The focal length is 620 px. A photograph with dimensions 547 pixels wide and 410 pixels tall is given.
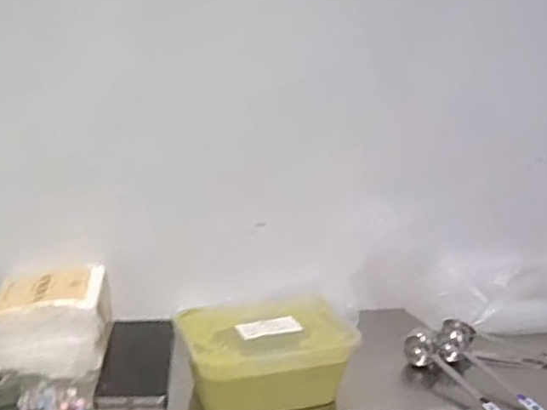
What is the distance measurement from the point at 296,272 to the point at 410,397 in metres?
0.205

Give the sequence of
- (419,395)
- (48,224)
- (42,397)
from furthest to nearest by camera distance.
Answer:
(48,224)
(419,395)
(42,397)

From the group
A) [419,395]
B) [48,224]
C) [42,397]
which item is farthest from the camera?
[48,224]

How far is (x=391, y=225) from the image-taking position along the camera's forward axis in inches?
32.45

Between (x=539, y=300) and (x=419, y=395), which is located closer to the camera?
(x=419, y=395)

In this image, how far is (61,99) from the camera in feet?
2.546

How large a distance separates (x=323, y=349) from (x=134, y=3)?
47.0 cm

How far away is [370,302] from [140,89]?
0.407 meters

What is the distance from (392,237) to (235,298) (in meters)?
0.222

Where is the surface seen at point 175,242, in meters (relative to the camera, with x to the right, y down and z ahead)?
(-0.128, 0.050, 0.806)

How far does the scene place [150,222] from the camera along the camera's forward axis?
31.59 inches

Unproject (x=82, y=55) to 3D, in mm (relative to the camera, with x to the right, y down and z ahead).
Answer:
(-237, -186, 762)

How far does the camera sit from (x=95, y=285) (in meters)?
0.693

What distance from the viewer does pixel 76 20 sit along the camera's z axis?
74.9 cm

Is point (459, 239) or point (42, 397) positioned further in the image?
point (459, 239)

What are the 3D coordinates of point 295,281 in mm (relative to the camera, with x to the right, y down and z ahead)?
(29, 99, 806)

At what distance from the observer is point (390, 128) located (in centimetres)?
81.2

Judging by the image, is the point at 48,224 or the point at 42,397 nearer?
the point at 42,397

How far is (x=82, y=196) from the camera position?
80.3cm

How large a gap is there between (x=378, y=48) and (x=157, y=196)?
1.113ft

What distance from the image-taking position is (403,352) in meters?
0.729

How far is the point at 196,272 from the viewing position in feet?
2.649

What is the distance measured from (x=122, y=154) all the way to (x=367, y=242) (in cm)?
34.2
